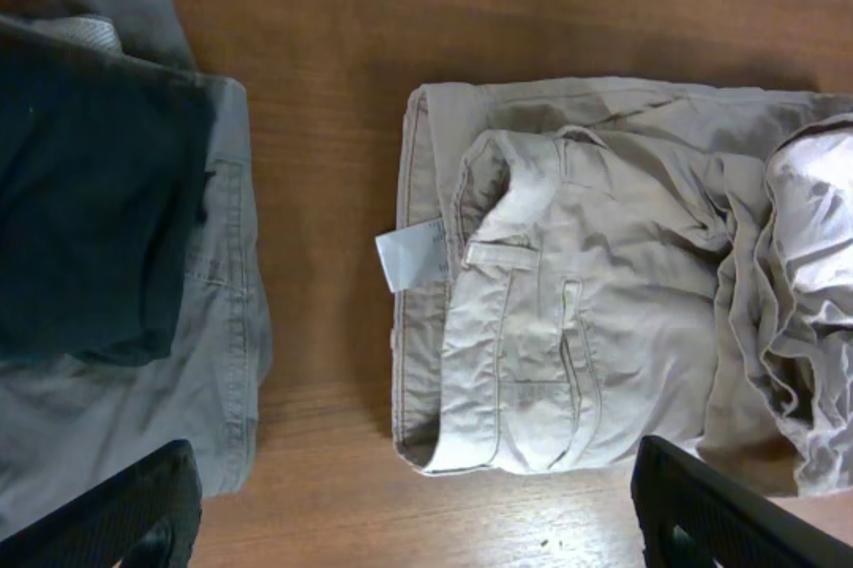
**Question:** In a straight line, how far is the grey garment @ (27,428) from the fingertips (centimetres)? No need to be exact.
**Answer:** 22 centimetres

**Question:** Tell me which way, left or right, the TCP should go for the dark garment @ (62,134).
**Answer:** left

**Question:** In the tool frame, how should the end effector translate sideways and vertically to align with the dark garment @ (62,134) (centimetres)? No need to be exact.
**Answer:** 15 centimetres left, 4 centimetres up

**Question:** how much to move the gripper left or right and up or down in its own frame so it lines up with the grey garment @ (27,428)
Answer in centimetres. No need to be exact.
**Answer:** 18 centimetres left, 9 centimetres down

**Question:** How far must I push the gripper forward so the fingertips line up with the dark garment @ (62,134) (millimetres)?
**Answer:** 141 millimetres

